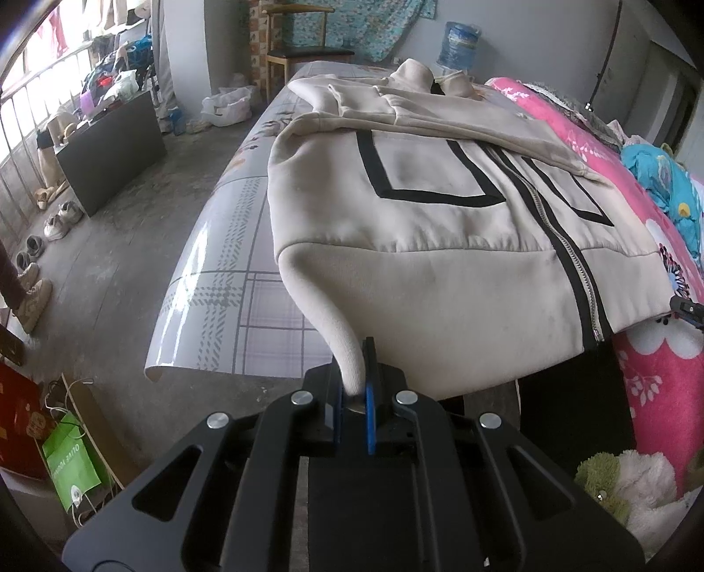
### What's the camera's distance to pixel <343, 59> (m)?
1.069

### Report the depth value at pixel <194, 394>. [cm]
52.8

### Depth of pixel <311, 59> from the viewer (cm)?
101.1

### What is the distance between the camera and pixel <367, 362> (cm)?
10.2

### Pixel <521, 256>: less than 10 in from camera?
yes

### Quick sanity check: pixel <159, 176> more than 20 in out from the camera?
yes

